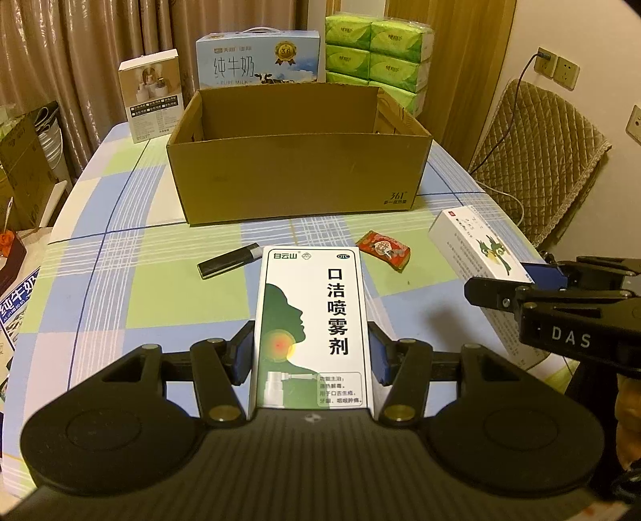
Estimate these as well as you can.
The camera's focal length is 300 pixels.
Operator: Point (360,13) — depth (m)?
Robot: About 0.680 m
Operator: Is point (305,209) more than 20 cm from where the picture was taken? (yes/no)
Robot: Yes
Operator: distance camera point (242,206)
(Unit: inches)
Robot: About 15.1 in
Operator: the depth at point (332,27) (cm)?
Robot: About 58.8 cm
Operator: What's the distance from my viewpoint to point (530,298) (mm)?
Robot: About 120 mm
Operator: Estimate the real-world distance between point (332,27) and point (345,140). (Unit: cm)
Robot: About 50.7 cm
